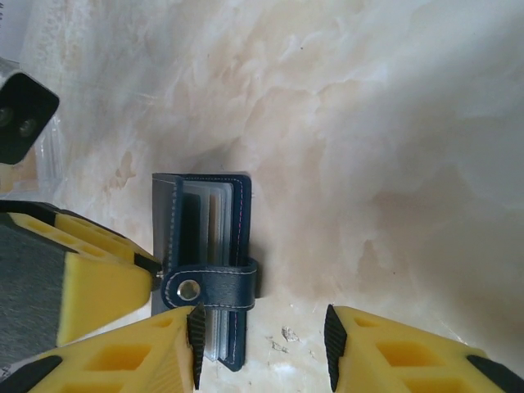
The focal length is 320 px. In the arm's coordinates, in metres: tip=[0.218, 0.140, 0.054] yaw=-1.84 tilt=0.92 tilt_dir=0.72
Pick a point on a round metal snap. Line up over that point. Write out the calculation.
Round metal snap: at (190, 288)
Where the gripper would land: (350, 291)
Gap right in the picture ≈ -0.063 m
Gap up in the picture ≈ -0.006 m
Picture right, in the arm's axes = (cos(yaw), sin(yaw)) = (cos(-1.84), sin(-1.84)) = (-0.266, -0.964)
Picture up, in the arm's axes = (-sin(yaw), cos(yaw)) = (0.964, -0.266)
Move = gap right × picture right + gap up × picture up = -0.063 × (-0.266, -0.964) + (-0.006) × (0.964, -0.266) = (0.011, 0.062) m
New position = tip + move = (0.218, 0.140) + (0.011, 0.062) = (0.229, 0.202) m
Distance to move = √(0.011² + 0.062²) = 0.063 m
Lined up before moving (within 0.02 m)? 0.063 ≥ 0.02, so no
